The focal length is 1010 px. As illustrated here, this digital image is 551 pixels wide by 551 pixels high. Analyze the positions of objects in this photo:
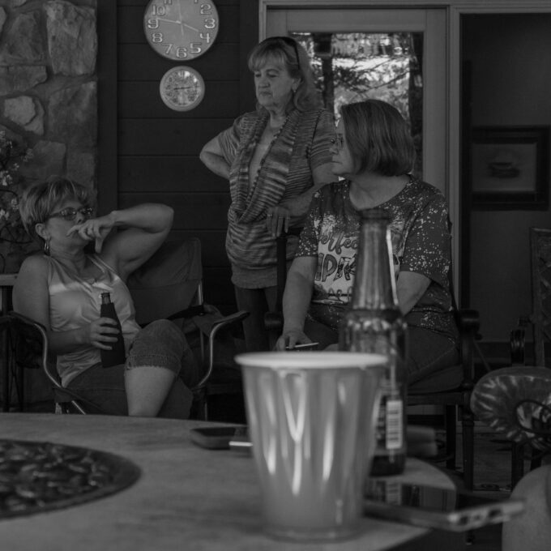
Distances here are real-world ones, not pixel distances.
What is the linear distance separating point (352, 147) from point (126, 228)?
1.21m

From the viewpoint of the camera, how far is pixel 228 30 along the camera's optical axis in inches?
177

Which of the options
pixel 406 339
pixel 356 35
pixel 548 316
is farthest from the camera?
pixel 356 35

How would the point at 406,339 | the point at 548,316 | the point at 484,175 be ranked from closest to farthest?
the point at 406,339 → the point at 548,316 → the point at 484,175

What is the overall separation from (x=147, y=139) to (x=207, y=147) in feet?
1.80

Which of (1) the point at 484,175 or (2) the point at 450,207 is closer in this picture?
(2) the point at 450,207

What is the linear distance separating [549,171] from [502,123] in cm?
43

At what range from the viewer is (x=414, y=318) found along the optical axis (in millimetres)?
2984

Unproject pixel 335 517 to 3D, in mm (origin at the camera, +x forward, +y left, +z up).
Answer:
(834, -49, -199)

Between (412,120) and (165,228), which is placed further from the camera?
(412,120)

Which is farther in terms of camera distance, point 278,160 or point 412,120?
point 412,120

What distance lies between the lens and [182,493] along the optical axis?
101 cm

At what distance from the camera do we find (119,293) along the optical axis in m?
3.24

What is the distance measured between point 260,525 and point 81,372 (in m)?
2.25

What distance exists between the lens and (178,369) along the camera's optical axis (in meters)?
2.63

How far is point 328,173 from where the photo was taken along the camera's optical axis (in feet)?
11.8

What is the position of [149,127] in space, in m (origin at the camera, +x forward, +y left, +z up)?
(4.52, 0.56, 0.66)

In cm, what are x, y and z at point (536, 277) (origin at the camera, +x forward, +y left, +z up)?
(396, -102, -1)

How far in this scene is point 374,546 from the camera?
2.74ft

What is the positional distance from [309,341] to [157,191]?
1.81 metres

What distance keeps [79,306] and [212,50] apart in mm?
1739

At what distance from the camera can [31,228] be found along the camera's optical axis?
3.27m

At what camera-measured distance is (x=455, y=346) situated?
304 centimetres
